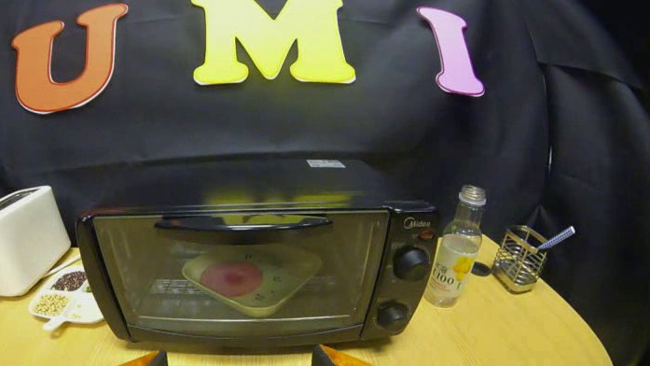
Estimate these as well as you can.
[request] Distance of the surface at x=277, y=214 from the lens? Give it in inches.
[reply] Around 8.4 inches
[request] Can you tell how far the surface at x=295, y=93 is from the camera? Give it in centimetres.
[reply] Around 58.2 centimetres
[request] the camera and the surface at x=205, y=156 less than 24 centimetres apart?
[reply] No
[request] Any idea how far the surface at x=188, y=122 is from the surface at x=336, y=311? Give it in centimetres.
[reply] Around 46.9 centimetres
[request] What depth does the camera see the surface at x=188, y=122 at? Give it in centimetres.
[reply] Around 52.5 centimetres
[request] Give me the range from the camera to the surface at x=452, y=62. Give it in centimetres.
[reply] Around 67.2 centimetres
